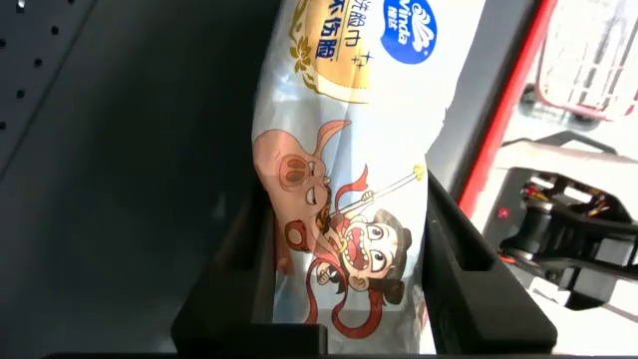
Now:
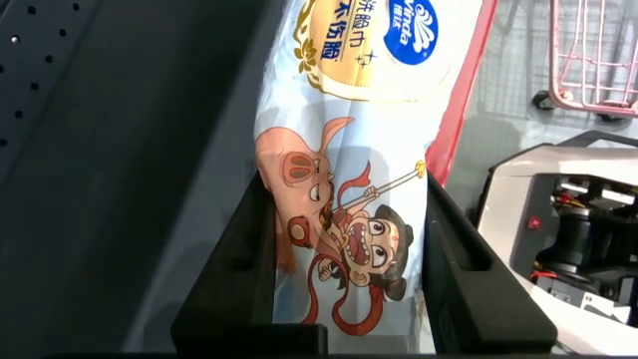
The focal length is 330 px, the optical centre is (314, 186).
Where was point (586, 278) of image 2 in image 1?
[538, 265]
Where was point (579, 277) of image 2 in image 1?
[532, 263]
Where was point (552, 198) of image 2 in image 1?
[522, 191]
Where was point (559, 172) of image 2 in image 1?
[533, 167]
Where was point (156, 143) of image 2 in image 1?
[184, 139]
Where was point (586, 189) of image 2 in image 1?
[552, 185]
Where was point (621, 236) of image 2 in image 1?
[574, 231]
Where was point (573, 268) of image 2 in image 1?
[529, 256]
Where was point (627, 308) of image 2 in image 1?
[567, 292]
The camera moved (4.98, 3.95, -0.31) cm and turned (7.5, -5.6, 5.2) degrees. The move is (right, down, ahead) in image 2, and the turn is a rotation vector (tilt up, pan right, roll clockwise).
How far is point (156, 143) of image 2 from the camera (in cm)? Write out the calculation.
Match in image 1: (184, 139)
Lens distortion: small
With the camera's turn undone = (184, 139) rotated by (-7.5, 5.6, -5.2) degrees = (219, 193)
Shift in x = 219 - 156 = 63 px
Pixels from centre = 219 - 314 = -95 px
Depth = (focal length * move right - pixels from centre * move ahead) / shift = (330 * 4.98 - (-95) * (-0.31)) / 63 = (1643.4 - 29.45) / 63 = 1613.95 / 63 = 25.6 cm
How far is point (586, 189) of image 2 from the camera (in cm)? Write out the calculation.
Match in image 1: (552, 185)
Lens distortion: small
With the camera's turn undone = (552, 185) rotated by (-7.5, 5.6, -5.2) degrees = (607, 205)
Shift in x = 607 - 586 = 21 px
Pixels from centre = 607 - 314 = 293 px
Depth = (focal length * move right - pixels from centre * move ahead) / shift = (330 * 4.98 - 293 * (-0.31)) / 21 = (1643.4 - (-90.83)) / 21 = 1734.23 / 21 = 82.6 cm
